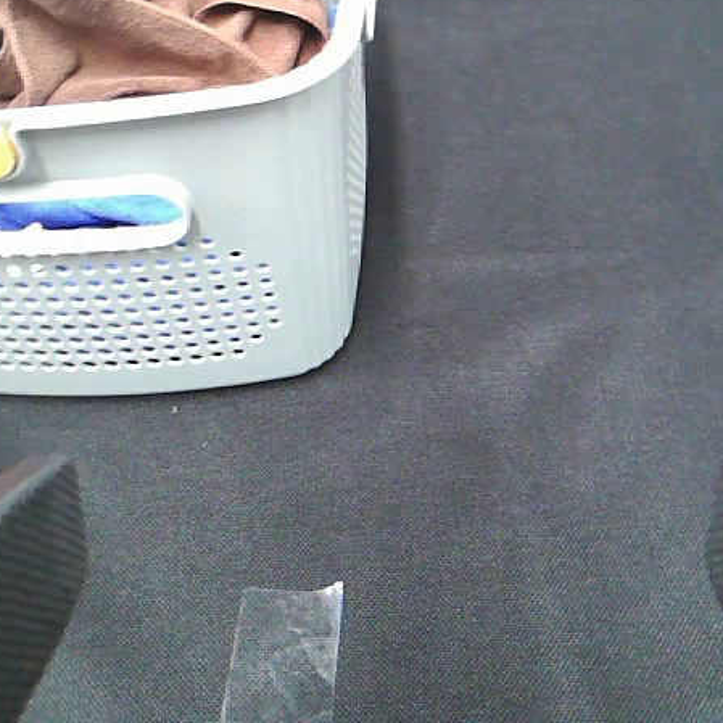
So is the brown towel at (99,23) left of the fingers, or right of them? Left.
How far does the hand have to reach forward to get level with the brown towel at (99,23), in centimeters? 36.3 centimeters.
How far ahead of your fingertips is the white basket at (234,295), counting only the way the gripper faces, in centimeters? 23.4 centimeters.
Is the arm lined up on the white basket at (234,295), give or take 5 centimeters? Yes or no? No.
